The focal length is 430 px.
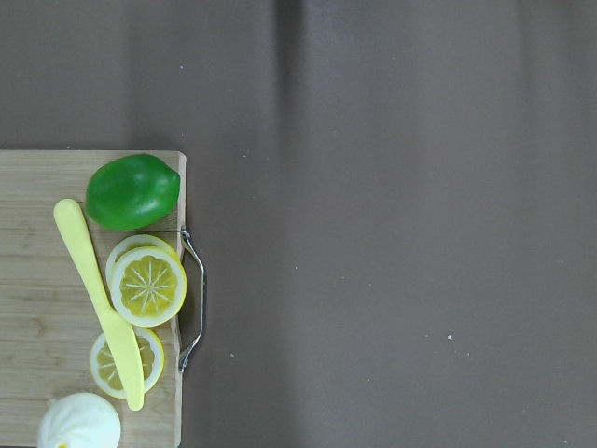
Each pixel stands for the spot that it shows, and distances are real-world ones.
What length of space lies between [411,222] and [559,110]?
0.493 ft

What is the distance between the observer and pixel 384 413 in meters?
0.348

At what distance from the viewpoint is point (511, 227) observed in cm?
34.9

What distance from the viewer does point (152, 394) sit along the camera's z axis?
34.0 cm

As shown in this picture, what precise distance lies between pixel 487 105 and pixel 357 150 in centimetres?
11.1

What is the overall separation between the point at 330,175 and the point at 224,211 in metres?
0.093

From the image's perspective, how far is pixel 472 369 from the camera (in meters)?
0.347

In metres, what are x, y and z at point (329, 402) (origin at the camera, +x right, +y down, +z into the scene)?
(0.024, 0.146, 0.350)

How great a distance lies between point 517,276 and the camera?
0.348 m

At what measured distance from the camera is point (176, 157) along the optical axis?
1.143 ft

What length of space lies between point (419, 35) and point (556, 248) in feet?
0.678

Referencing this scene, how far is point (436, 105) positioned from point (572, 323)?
207 mm

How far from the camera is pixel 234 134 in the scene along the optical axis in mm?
359

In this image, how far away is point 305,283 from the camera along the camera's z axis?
0.353 meters

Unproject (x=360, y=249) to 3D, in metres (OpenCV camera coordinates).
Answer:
(0.050, 0.022, 0.353)

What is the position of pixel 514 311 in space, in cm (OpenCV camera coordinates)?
(17.3, 7.1, 34.7)

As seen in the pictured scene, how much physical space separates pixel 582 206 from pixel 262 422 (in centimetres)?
31.2

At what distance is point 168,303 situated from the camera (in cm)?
32.4
